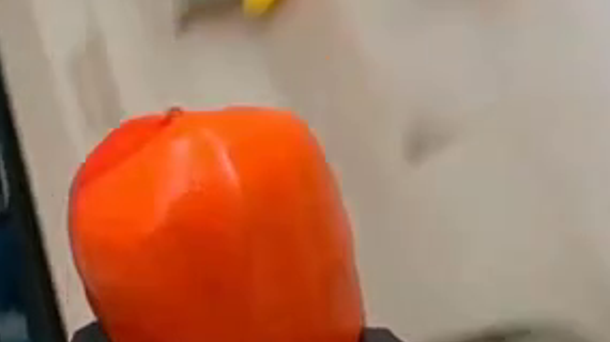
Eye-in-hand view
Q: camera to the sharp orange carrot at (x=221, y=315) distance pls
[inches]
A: 3.6 in
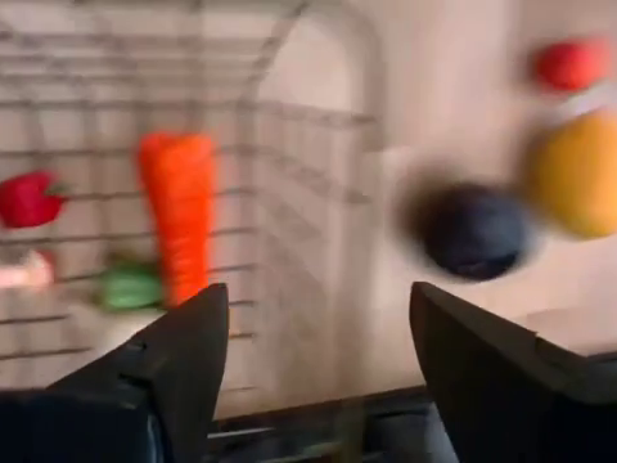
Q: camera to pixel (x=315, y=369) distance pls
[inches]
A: 12.4 in
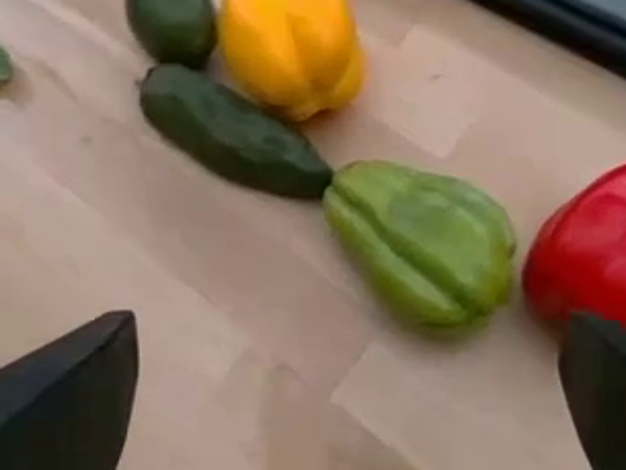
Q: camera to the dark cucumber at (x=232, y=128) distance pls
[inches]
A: 14.4 in
